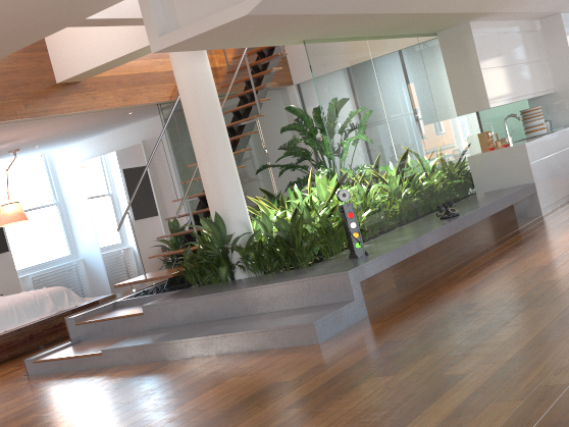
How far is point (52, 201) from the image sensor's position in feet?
44.1

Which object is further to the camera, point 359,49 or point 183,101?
point 359,49

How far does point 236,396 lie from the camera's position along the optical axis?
205 inches

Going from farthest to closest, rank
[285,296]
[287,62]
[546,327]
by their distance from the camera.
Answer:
[287,62]
[285,296]
[546,327]

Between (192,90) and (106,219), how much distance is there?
5.50 metres

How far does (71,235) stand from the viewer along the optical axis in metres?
13.6

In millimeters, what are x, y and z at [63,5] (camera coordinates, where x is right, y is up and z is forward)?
(-1548, 1460, 6274)

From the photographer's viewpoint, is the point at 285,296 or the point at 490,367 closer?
the point at 490,367

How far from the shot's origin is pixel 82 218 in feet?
43.9

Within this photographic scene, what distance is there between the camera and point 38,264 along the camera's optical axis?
1291cm

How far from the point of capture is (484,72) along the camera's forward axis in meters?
10.4

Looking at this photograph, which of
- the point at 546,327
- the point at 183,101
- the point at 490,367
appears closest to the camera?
the point at 490,367

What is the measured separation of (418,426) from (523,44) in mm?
8680

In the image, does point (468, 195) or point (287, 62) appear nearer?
point (468, 195)

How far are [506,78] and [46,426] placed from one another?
7.31 m

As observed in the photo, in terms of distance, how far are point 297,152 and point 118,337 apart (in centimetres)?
390

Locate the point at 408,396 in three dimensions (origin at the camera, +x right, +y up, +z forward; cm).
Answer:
(59, -88, 437)

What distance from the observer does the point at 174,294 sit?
8.05m

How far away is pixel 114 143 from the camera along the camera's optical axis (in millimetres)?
12765

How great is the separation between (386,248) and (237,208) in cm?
138

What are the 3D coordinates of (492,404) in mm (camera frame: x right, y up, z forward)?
(888, -821, 3960)

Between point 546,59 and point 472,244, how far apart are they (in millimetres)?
4120

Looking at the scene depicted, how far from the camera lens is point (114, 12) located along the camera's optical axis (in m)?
7.16
